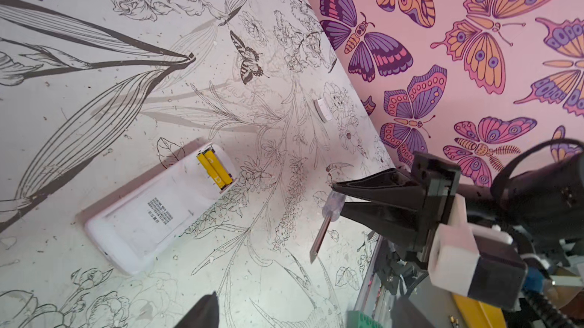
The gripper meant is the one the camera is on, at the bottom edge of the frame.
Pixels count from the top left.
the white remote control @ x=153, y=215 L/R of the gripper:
left
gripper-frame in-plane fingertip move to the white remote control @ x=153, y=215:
13.3 centimetres to the left, 5.1 centimetres down
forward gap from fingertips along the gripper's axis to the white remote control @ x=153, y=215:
12.6 centimetres
